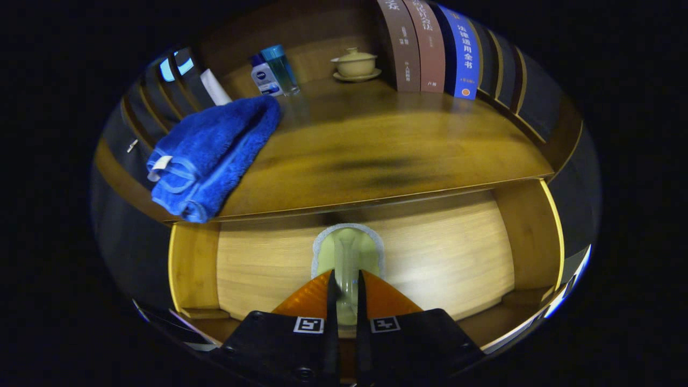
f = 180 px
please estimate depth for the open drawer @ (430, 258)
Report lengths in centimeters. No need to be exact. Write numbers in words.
Eighteen centimetres
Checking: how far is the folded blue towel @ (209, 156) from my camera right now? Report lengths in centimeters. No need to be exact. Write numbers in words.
Twelve centimetres
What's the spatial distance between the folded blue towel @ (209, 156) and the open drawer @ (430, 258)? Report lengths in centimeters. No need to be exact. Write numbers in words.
Twenty-seven centimetres
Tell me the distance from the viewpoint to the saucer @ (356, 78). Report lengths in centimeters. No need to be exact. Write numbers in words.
Twenty-three centimetres
